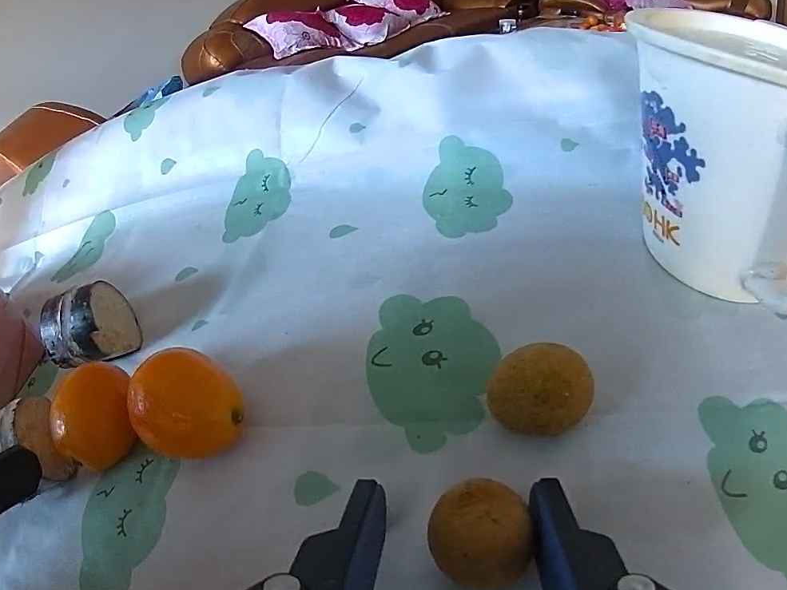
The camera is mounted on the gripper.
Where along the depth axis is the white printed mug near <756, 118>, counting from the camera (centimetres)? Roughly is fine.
Around 11 centimetres.

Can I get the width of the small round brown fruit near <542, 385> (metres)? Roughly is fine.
Around 0.03 metres.

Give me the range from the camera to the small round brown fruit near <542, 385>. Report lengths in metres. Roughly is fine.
Around 0.13 metres.

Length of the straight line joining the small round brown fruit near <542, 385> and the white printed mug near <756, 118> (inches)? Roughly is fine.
Around 4 inches.

